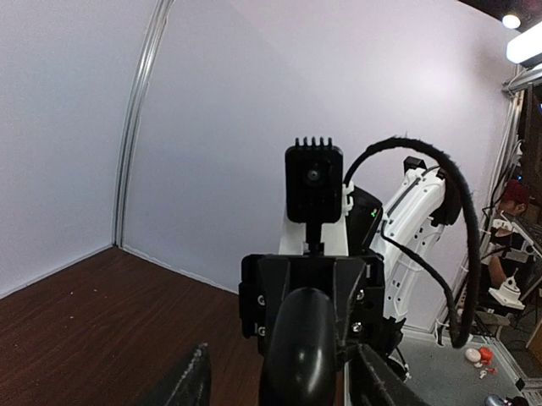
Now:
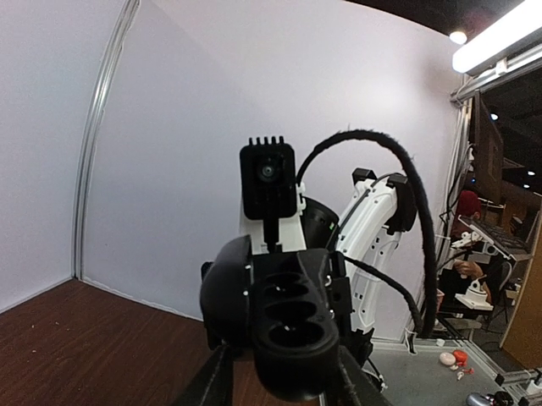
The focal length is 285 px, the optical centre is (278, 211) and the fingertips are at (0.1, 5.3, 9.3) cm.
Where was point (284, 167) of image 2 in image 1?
[330, 173]
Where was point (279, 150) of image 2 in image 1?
[326, 156]
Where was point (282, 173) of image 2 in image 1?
[328, 179]
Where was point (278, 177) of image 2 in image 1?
[323, 182]
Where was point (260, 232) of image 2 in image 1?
[302, 231]
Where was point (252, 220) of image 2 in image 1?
[295, 222]
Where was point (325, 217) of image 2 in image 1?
[368, 204]
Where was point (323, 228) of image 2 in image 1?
[364, 217]
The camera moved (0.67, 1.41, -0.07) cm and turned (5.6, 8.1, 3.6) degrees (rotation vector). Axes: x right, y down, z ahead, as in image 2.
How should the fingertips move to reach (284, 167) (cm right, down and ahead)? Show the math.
In image 1: (330, 173)
Lens distortion: too large to triangulate
Estimated depth ≈ 18.2 cm
Right of the camera = (x - centre x) × depth / focal length = (284 - 278) × 18.2 / 285 = 0.4 cm
Down from the camera = (y - centre y) × depth / focal length = (167 - 211) × 18.2 / 285 = -2.8 cm
From the fingertips = (right, down, depth) - fingertips = (0.4, -2.8, 18.2) - (0.1, 5.3, 9.3) = (0.3, -8.1, 8.9) cm
Between the fingers? no
